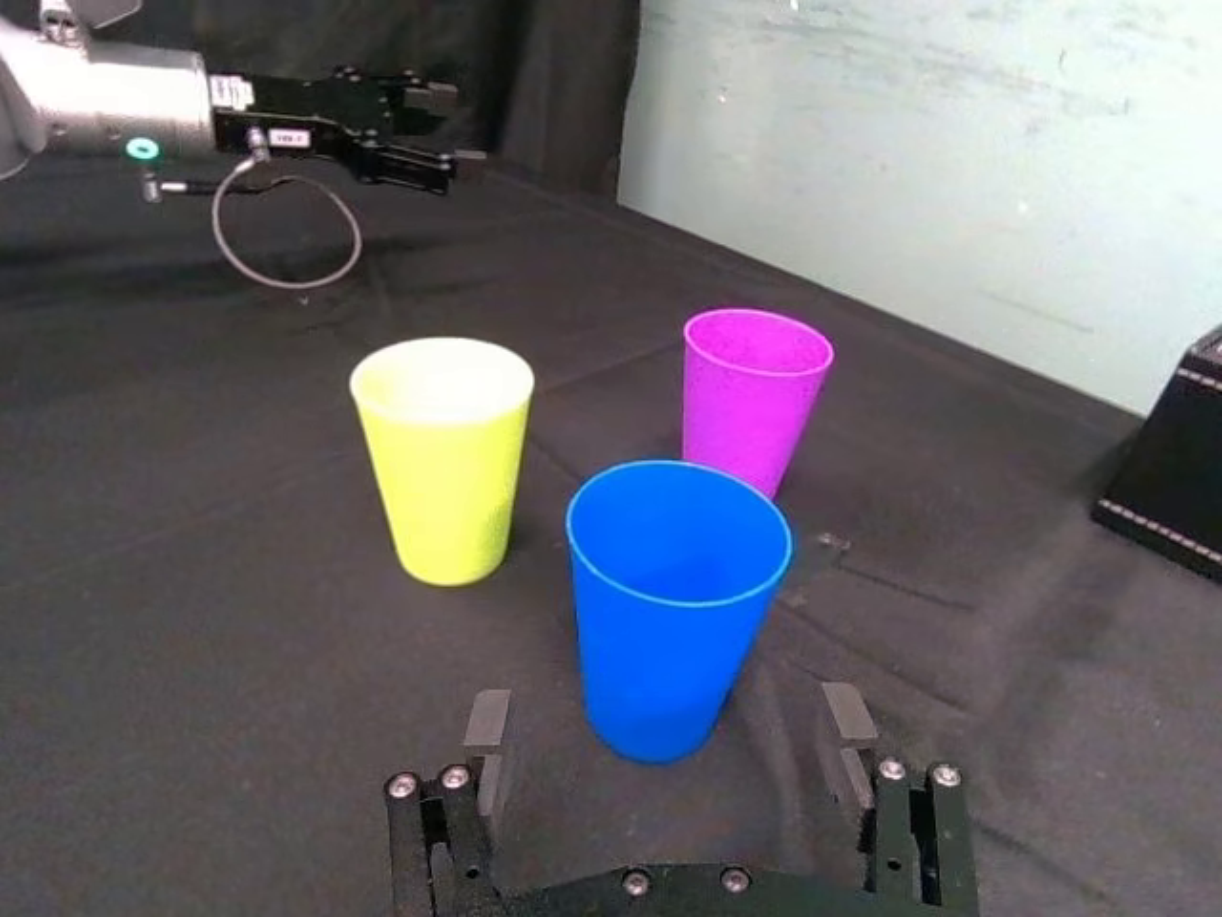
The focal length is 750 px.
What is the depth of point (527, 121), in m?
0.969
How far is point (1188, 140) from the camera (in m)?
0.611
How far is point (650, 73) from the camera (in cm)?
101.5
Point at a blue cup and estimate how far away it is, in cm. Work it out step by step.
Position in the image: (680, 549)
Edge pixels: (592, 726), (709, 468)
Size in pixels = √((709 − 592)² + (726 − 468)²) = 283 px
Real size ≈ 9.1 cm
Distance from the camera = focal length × real size ÷ size in pixels = 750 × 9.1 ÷ 283 = 24.1 cm
